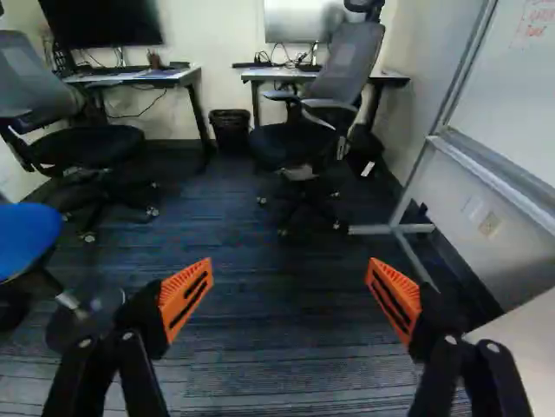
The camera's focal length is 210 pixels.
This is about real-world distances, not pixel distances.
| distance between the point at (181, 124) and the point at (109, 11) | 0.94 meters. |
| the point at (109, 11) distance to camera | 1.43 meters. |
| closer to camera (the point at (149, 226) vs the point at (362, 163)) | The point at (149, 226). |
